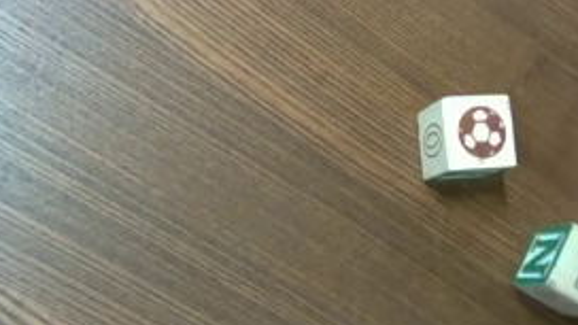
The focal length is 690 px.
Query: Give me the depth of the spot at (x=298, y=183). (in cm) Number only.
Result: 29.6
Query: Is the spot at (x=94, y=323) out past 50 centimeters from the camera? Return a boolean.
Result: False
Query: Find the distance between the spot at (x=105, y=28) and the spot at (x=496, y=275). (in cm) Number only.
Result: 19.9
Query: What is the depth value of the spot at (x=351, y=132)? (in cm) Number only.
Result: 30.5
